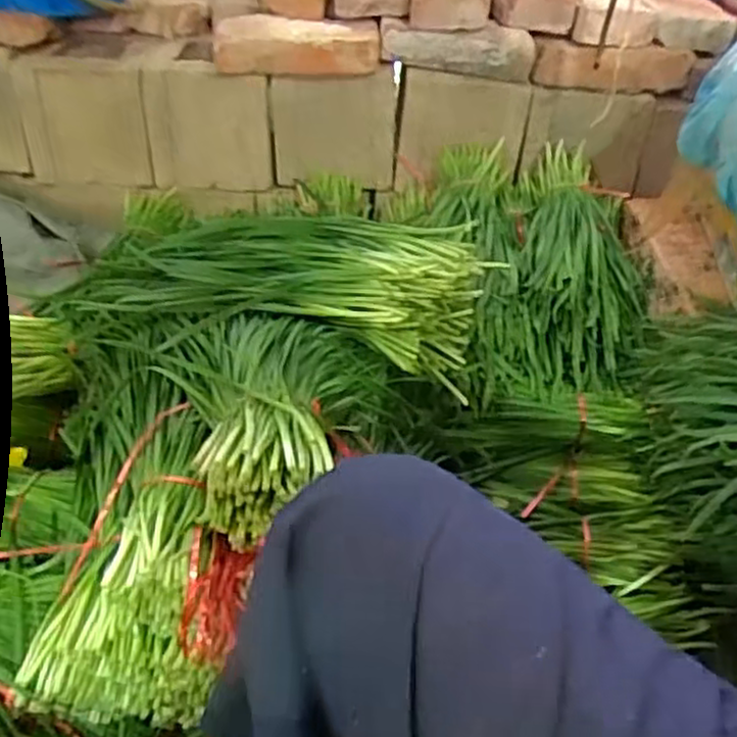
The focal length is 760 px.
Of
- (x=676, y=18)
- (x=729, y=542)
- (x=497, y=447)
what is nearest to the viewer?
(x=729, y=542)

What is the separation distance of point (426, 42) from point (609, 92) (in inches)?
11.60

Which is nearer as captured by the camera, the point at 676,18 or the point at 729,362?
the point at 729,362

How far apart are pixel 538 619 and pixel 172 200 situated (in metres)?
1.145

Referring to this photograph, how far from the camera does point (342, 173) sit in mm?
1327

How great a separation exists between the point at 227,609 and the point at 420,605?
256mm

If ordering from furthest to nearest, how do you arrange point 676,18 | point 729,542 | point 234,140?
point 234,140 → point 676,18 → point 729,542

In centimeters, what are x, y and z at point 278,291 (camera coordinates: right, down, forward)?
(-10.0, -8.6, 84.0)

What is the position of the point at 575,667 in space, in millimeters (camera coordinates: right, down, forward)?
(99, 143, 361)

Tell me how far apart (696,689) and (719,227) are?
80.5 cm

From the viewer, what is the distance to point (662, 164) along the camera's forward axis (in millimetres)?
1190

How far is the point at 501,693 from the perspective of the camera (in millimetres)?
359

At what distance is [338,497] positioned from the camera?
17.57 inches

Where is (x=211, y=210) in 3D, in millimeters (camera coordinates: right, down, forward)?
(-283, -285, 1366)

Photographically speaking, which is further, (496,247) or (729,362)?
(496,247)

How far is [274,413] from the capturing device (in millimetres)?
630

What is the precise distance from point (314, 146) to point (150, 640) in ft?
2.905

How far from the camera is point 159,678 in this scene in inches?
25.60

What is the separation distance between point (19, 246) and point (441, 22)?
2.418 ft

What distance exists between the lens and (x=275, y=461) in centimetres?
59.0

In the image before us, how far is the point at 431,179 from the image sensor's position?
1.319 metres

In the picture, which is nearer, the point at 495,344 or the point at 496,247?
the point at 495,344

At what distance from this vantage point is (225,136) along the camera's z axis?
125.5cm
